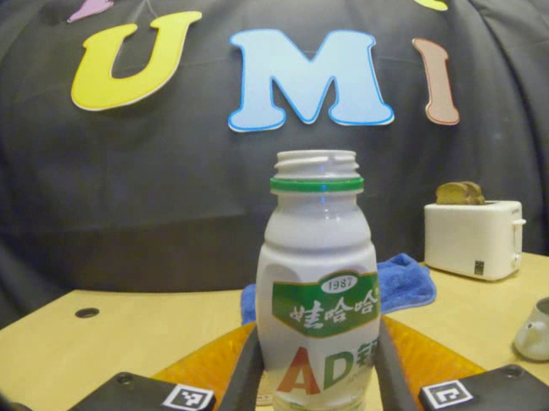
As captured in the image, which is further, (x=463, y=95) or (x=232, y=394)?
(x=463, y=95)

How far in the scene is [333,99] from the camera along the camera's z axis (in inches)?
22.00

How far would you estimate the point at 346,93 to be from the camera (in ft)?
1.835

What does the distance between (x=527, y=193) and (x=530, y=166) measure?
0.117 m

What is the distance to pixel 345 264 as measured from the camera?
0.091 metres

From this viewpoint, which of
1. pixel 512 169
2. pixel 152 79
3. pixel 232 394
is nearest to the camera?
pixel 232 394

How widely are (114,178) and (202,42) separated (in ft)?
1.338

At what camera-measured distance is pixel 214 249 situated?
0.559 m

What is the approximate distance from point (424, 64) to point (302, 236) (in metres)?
0.813

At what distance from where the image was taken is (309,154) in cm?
9.7

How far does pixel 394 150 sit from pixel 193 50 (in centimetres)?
55.7

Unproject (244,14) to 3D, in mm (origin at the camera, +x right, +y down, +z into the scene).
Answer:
(-100, -555, 534)

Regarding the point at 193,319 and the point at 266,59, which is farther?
the point at 266,59

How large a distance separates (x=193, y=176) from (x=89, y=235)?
31.0 centimetres

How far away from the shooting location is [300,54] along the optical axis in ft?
1.794

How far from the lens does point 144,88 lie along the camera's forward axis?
0.515m

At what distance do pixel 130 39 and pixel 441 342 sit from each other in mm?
939

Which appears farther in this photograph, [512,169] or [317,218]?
[512,169]

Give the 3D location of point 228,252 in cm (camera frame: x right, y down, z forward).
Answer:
(-9.9, 11.1, 56.1)

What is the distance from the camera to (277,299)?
98 millimetres

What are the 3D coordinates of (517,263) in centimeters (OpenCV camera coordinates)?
(48.5, 14.0, 37.3)

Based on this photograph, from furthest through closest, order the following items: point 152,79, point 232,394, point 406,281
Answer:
point 152,79, point 406,281, point 232,394

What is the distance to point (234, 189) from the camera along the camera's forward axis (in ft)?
1.799
